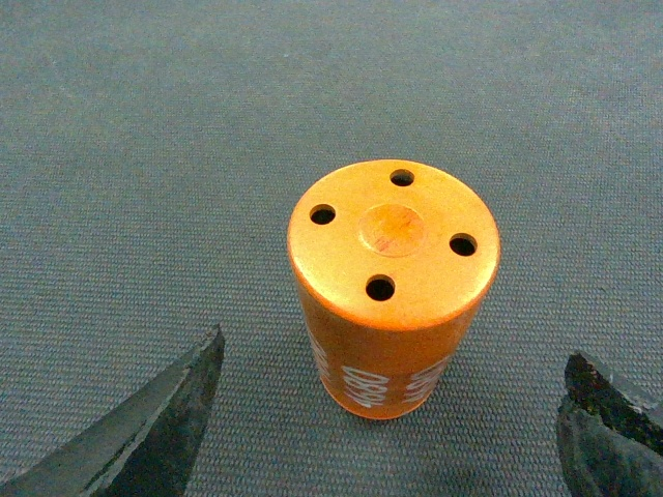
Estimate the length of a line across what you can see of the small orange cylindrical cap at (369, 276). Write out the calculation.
Real span ≈ 4.2 cm
Endpoints: (288, 232), (466, 329)
Apparent span = √((466 - 288)² + (329 - 232)²) = 203 px
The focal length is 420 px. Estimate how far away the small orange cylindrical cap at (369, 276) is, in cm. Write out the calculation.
Depth = focal length × real span / apparent span = 420 × 4.2 / 203 = 8.7 cm
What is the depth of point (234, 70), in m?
0.274
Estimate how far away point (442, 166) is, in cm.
21.3
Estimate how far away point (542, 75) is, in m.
0.265
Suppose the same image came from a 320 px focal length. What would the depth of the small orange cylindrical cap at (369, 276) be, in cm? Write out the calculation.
Depth = focal length × real span / apparent span = 320 × 4.2 / 203 = 6.6 cm
